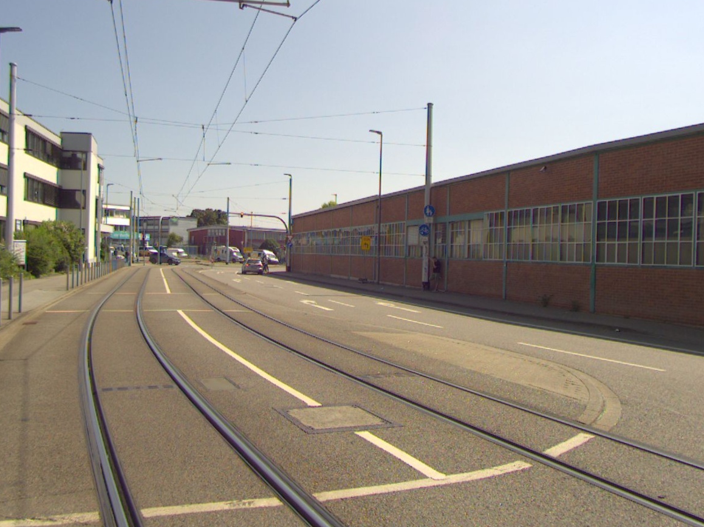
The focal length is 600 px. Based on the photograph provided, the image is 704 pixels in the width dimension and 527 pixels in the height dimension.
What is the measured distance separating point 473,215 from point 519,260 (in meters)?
4.17

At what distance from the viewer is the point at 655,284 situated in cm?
1854

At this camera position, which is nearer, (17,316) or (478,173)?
(17,316)

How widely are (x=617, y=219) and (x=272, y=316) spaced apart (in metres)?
12.4

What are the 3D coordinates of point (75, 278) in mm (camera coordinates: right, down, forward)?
(-11908, 634, 24496)

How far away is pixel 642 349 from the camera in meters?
12.0

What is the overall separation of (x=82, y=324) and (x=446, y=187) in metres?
21.6

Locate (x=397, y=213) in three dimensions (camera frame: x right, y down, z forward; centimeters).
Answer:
(256, -285, 3557)

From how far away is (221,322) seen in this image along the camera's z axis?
12.4 meters

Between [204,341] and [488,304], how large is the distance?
1412cm

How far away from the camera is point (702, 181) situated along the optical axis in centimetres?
1725

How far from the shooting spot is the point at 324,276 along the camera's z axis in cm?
4132

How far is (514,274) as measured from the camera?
24522 mm

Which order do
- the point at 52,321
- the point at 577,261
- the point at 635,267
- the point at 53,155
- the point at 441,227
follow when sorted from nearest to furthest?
1. the point at 52,321
2. the point at 635,267
3. the point at 577,261
4. the point at 441,227
5. the point at 53,155

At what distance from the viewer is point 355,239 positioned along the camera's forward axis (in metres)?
42.6

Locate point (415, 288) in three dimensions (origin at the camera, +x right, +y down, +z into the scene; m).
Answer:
(2.95, 1.14, 29.12)

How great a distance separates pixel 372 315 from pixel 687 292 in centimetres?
863

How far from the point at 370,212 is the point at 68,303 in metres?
26.4

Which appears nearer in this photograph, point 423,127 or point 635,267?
point 635,267

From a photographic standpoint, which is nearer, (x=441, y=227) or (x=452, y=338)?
(x=452, y=338)

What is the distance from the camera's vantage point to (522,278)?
2394cm

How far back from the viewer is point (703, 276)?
1726 cm

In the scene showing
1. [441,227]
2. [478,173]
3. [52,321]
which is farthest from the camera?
[441,227]
